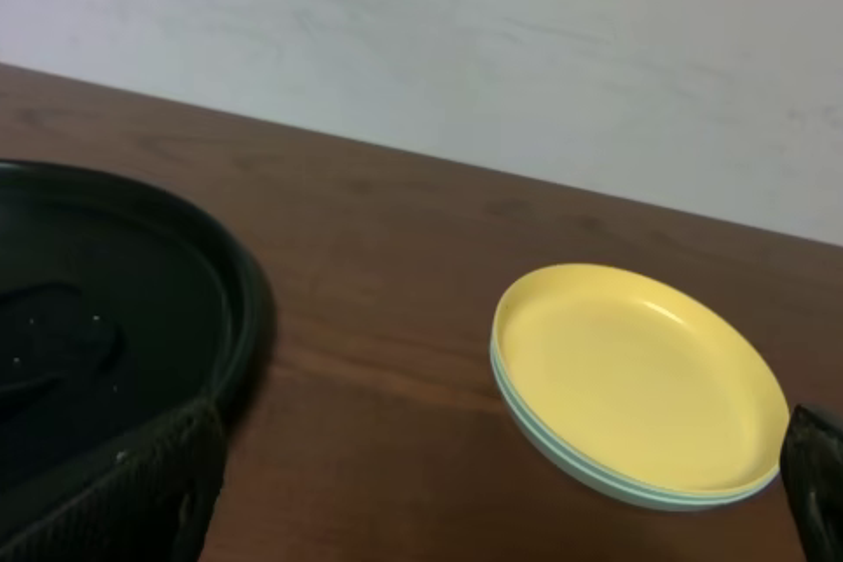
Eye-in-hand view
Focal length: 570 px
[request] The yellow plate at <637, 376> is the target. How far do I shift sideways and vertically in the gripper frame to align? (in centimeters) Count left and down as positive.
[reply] (-9.0, 15.6)
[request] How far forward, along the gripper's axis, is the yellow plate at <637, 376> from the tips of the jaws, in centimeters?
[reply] 22.5
